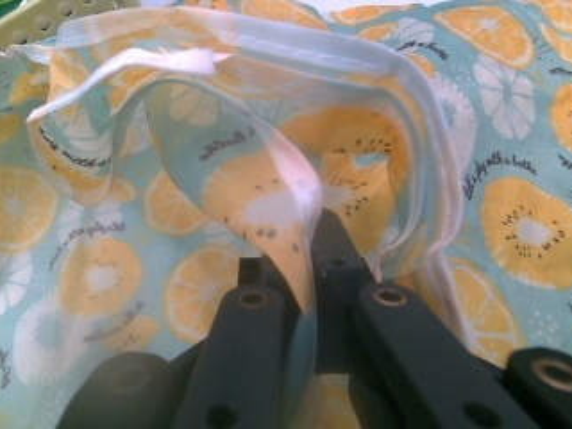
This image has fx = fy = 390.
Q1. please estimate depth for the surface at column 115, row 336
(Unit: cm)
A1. 18.7 centimetres.

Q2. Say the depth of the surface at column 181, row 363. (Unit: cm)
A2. 6.2 centimetres.

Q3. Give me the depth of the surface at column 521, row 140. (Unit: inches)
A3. 7.8 inches.

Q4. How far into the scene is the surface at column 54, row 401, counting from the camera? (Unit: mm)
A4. 175 millimetres.

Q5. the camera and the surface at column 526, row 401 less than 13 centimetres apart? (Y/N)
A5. Y.

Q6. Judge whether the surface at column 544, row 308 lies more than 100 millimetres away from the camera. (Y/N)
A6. Y.

